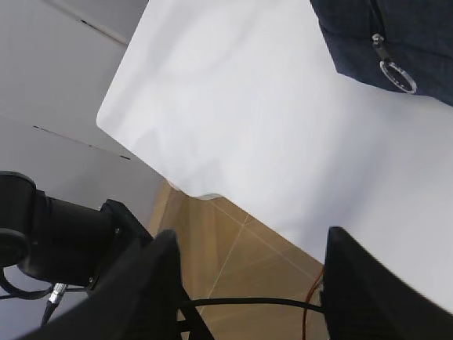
lateral gap from the fingertips to the bag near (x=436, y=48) - right by 10.5 centimetres
the bag vert. offset from the tool axis, wrist cam - up by 4.8 centimetres
fingertips to the bag along approach axis - 11.8 centimetres
